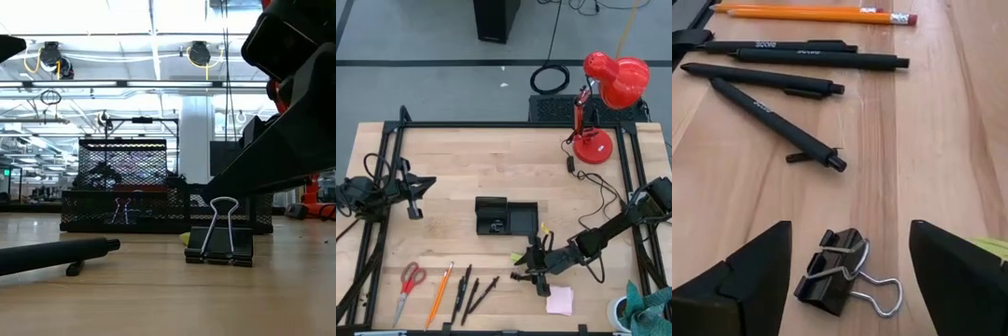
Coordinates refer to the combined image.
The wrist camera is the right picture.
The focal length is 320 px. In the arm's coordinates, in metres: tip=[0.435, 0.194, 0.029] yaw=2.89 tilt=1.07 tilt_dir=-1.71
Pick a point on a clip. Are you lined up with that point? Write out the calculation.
Clip: at (838, 274)
Where the gripper would land if it went straight down: (857, 265)
Error right in the image ≈ -0.008 m
Error up in the image ≈ -0.004 m
Image right, in the arm's axes = (cos(yaw), sin(yaw)) = (cos(2.89), sin(2.89)) = (-0.969, 0.249)
Image up, in the arm's axes = (-sin(yaw), cos(yaw)) = (-0.249, -0.969)
Move = error right * image right + error up * image up = -0.008 * (-0.969, 0.249) + (-0.004) * (-0.249, -0.969) = (0.009, 0.002) m
Goal = tip + move = (0.435, 0.194) + (0.009, 0.002) = (0.444, 0.196) m
Length of the move = sqrt(0.009^2 + 0.002^2) = 0.009 m
Lined up (within 0.02 m)? 0.009 < 0.02, so yes
